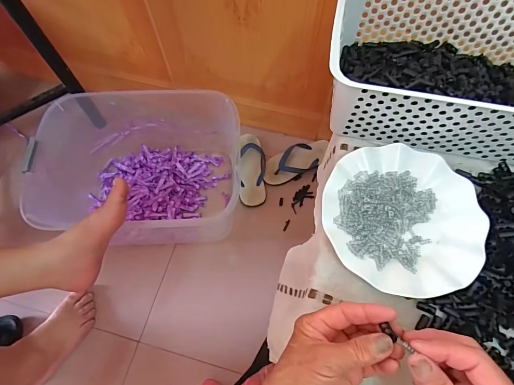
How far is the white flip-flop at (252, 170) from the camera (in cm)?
97.1
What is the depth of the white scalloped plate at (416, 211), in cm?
38.6
